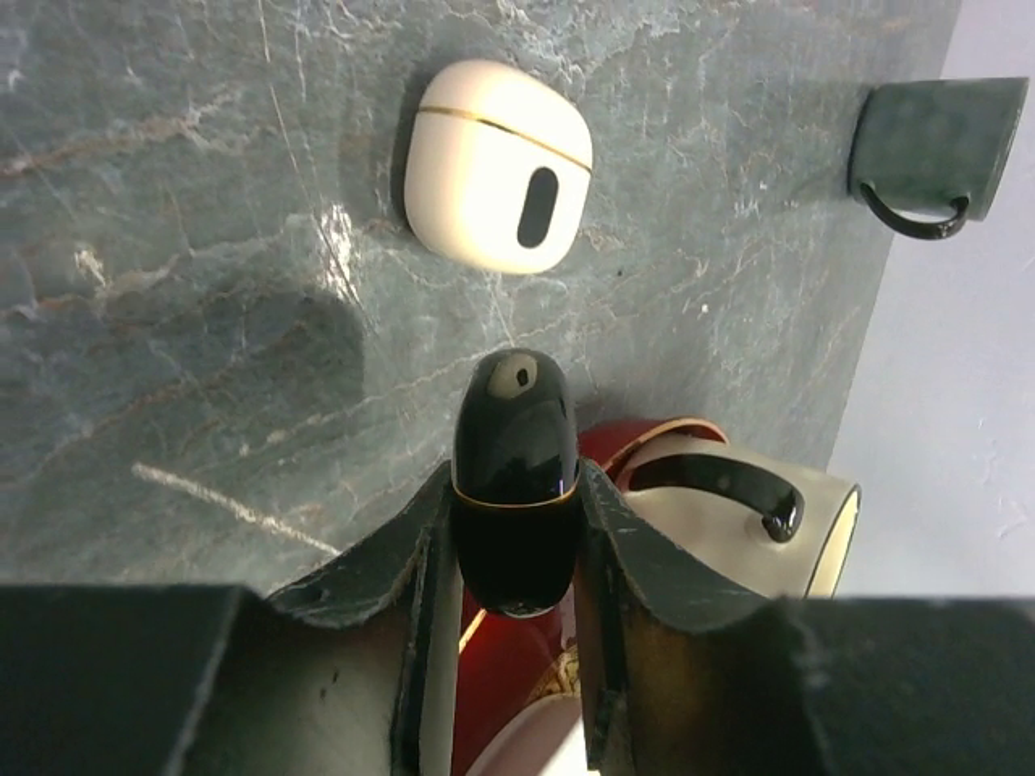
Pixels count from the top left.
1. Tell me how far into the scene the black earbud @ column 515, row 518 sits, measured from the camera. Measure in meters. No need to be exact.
0.11 meters
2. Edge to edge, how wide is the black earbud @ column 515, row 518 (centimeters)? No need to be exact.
2 centimeters
